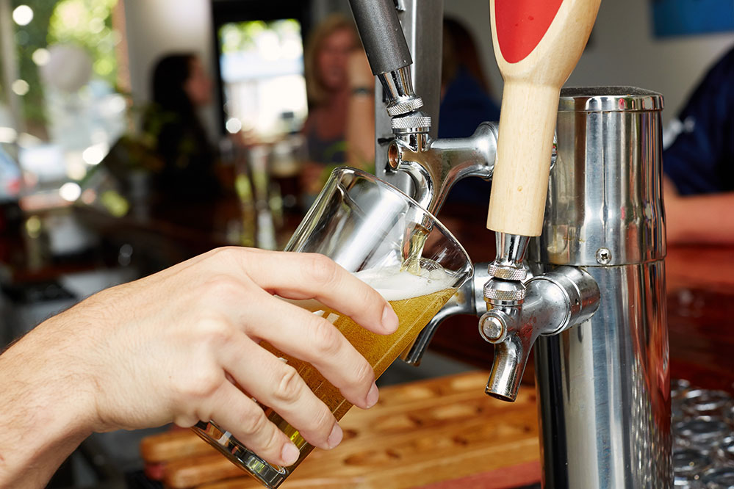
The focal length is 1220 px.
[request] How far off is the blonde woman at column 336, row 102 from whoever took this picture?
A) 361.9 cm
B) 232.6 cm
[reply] A
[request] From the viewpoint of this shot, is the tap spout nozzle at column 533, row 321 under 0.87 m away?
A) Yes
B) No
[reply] A
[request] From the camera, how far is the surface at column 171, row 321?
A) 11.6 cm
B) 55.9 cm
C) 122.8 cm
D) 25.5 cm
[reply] B
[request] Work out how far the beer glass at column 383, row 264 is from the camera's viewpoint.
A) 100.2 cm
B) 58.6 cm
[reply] B
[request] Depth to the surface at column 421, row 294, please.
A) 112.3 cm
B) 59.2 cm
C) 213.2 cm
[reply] B
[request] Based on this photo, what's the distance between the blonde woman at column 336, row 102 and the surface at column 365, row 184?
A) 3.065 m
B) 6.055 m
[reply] A
